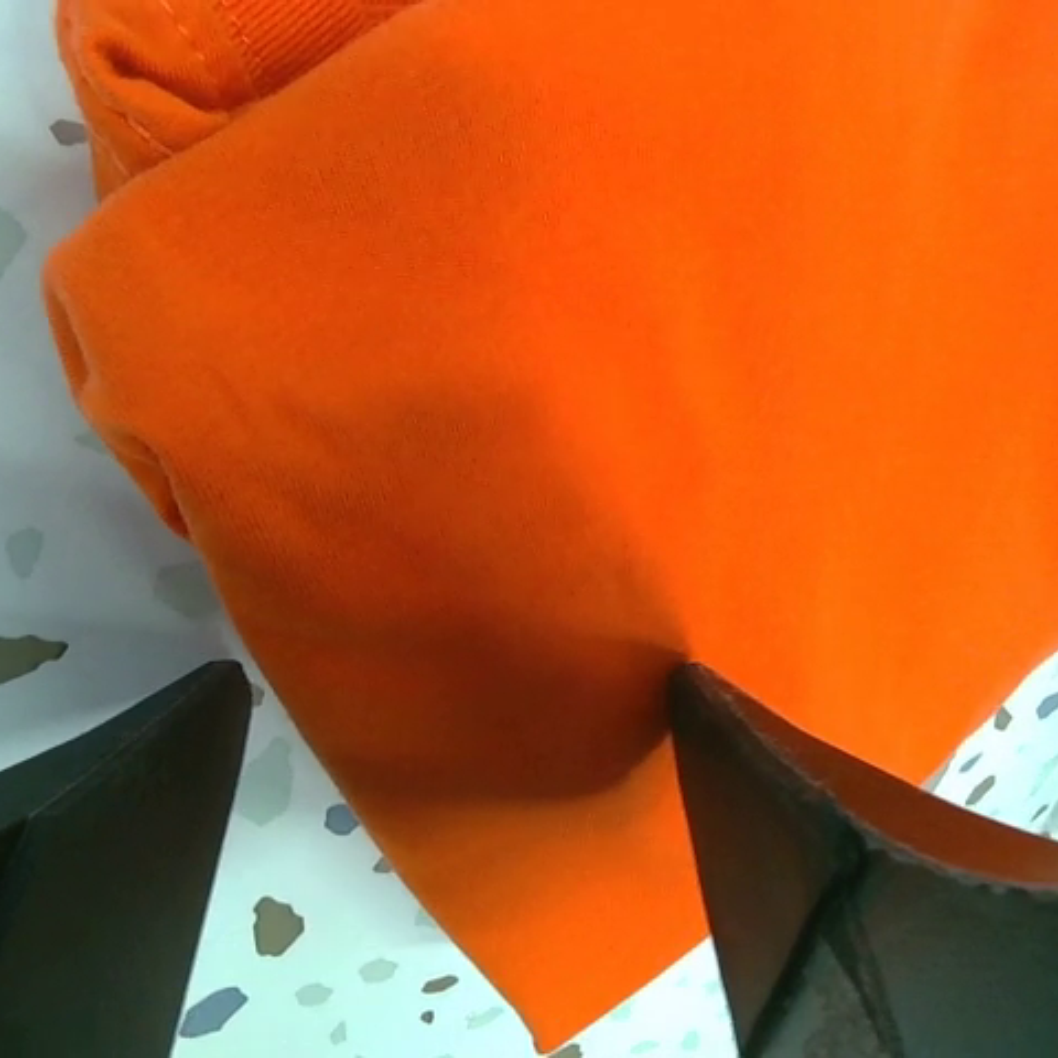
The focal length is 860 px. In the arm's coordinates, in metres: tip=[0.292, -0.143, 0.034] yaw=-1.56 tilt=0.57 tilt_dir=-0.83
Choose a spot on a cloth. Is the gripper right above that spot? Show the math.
Cloth: pixel (556, 351)
Spot straight below the gripper: (456, 678)
Error right in the image: about 0.009 m
Error up in the image: about 0.060 m
Image right, in the arm's axes = (cos(yaw), sin(yaw)) = (cos(-1.56), sin(-1.56)) = (0.011, -1.000)
Image up, in the arm's axes = (-sin(yaw), cos(yaw)) = (1.000, 0.011)
Move = error right * image right + error up * image up = 0.009 * (0.011, -1.000) + 0.060 * (1.000, 0.011) = (0.060, -0.008) m
Target = tip + move = (0.292, -0.143) + (0.060, -0.008) = (0.352, -0.151) m
Length of the move = sqrt(0.060^2 + (-0.008)^2) = 0.061 m
Lined up (within 0.02 m)? 0.061 >= 0.02, so no
